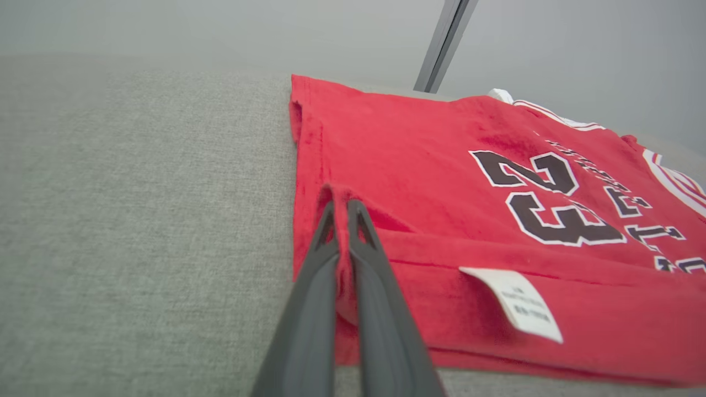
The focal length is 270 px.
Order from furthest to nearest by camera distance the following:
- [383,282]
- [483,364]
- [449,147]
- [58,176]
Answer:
[449,147] → [58,176] → [483,364] → [383,282]

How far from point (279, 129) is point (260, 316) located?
13.8 centimetres

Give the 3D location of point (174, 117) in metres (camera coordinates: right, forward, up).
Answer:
(-0.131, 0.196, 0.053)

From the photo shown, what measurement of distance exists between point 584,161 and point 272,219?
273mm

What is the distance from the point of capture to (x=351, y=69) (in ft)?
1.932

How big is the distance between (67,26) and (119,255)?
2.233 feet

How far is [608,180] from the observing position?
225 millimetres

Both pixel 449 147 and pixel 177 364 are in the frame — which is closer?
pixel 177 364

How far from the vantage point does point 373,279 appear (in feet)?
0.229

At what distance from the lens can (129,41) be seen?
1.686 ft

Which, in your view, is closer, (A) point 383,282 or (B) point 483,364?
(A) point 383,282

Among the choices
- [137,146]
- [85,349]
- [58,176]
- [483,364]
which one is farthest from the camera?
[137,146]

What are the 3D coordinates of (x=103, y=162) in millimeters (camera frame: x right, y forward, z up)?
(-145, 153, 16)

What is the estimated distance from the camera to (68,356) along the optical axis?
0.290 feet

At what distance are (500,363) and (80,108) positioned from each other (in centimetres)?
30.6

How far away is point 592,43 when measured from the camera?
1.917ft

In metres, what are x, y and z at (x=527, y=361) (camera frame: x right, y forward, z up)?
(0.075, 0.113, -0.074)

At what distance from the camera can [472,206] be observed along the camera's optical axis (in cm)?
17.4

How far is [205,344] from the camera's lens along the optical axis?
99 mm

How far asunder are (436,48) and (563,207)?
0.496 meters

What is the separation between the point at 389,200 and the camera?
0.165 metres

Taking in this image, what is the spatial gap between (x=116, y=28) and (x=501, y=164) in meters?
0.706

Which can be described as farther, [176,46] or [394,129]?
[176,46]
